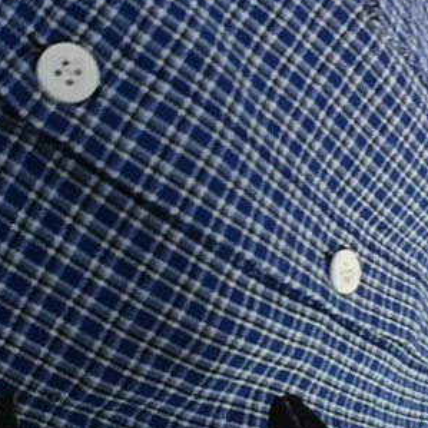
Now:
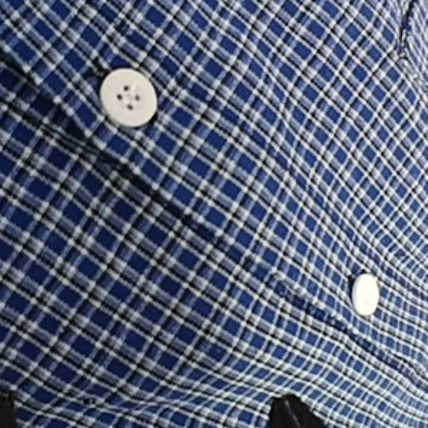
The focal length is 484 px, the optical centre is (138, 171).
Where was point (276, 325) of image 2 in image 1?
[247, 307]
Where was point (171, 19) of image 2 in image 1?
out of view
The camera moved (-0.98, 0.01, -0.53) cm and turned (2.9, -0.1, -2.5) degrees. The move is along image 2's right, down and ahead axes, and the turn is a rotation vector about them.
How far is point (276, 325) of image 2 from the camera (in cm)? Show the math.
Same point in image 1: (247, 307)
Lens distortion: too large to triangulate
Depth ≈ 10.2 cm
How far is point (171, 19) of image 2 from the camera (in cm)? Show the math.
Same point in image 1: out of view, so can't triangulate
Depth ≈ 9.3 cm
